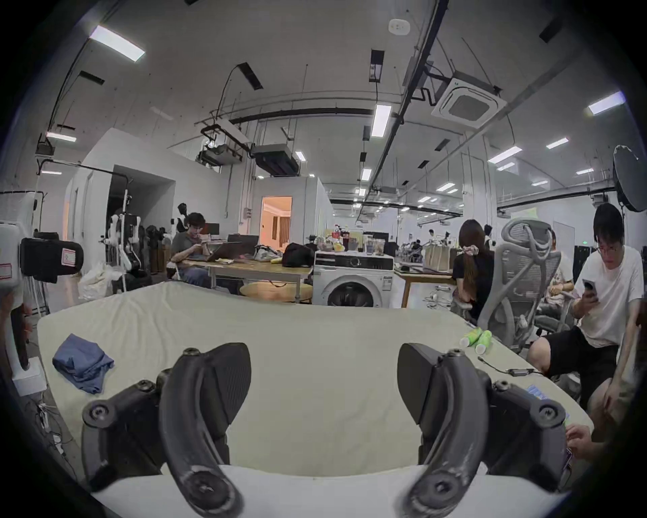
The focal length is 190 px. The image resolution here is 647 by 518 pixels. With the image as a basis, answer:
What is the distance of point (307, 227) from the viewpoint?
6348 mm

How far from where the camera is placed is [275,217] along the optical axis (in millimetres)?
6513

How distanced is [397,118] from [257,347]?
4539mm

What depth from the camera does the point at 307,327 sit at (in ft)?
2.55

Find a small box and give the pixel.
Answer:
(514, 371)

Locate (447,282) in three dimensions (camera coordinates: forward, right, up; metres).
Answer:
(1.271, 0.957, -0.180)

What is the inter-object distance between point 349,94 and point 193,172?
4.61 metres

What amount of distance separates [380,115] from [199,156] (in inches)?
210.03

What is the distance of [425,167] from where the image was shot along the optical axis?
24.503ft

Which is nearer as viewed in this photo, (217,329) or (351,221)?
(217,329)

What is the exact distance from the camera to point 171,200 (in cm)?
378.8

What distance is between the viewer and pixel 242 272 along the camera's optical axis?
1.32m

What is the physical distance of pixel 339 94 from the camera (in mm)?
3319

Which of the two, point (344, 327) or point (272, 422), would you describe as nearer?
point (272, 422)

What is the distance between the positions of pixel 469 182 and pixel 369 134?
161.11 inches

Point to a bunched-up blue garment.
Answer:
[82, 361]

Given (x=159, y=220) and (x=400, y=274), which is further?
(x=159, y=220)

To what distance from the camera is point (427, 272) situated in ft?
4.37

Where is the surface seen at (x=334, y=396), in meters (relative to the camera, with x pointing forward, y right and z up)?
(0.383, 0.027, -0.329)
